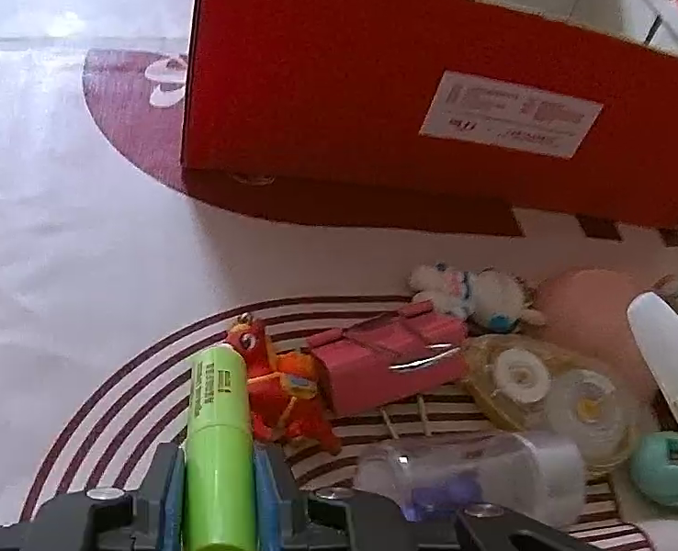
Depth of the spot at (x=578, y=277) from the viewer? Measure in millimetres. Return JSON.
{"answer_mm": 287}
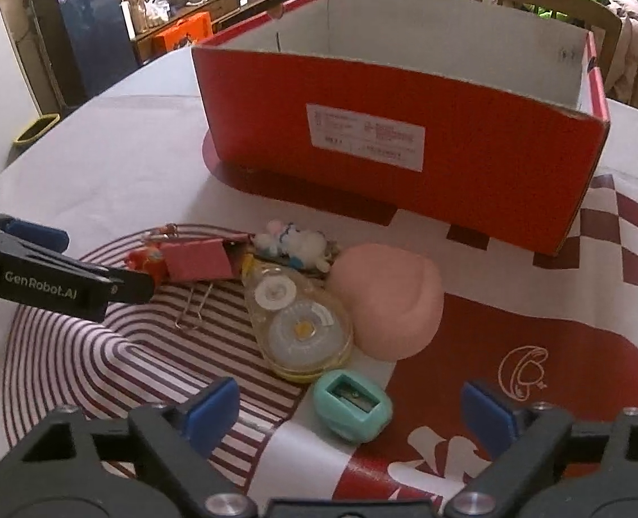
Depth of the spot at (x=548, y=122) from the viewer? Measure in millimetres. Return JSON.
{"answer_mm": 182}
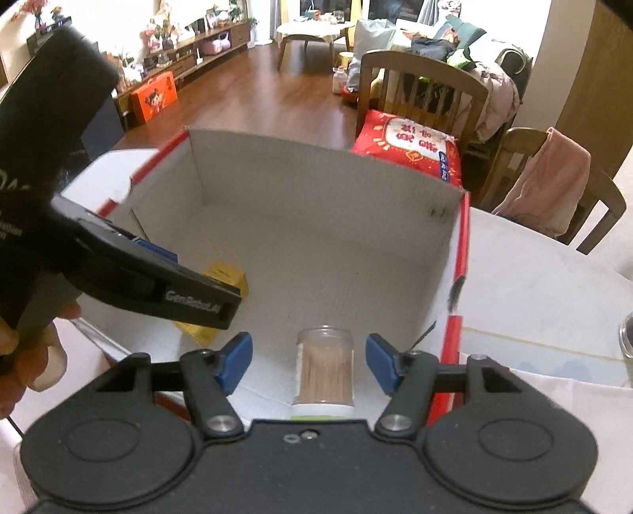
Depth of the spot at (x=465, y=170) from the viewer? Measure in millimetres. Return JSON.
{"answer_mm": 1559}
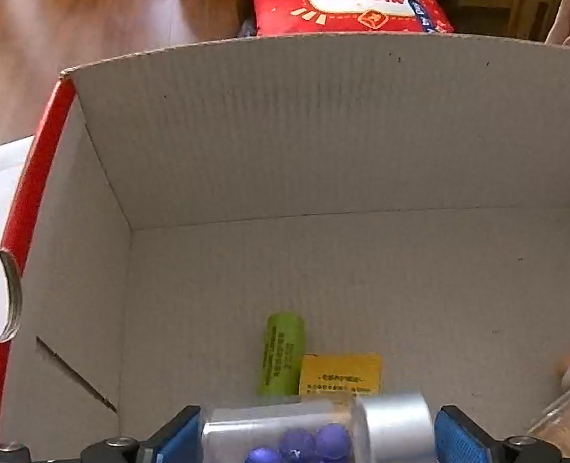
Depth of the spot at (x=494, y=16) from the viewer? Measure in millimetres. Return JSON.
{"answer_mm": 1775}
